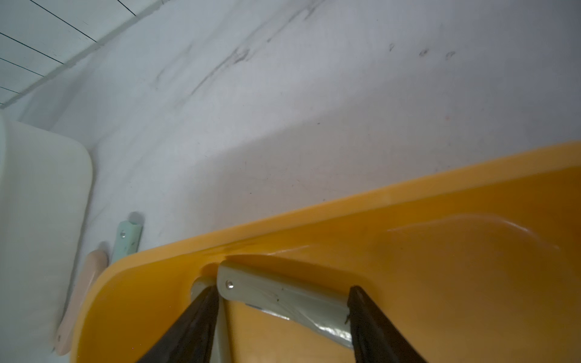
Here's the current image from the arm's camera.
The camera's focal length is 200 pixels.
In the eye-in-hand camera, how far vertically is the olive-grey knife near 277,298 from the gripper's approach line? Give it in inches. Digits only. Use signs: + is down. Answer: +0.4
